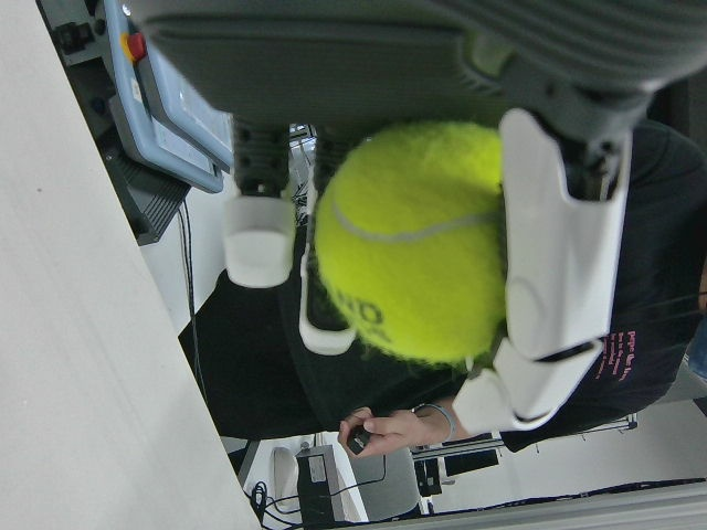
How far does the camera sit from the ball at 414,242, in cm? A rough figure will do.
10cm
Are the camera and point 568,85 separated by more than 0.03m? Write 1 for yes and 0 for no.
1
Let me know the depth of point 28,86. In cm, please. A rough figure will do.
44cm
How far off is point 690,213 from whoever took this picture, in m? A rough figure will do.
0.86m
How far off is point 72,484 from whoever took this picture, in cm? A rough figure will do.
40cm
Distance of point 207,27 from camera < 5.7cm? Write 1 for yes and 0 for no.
0
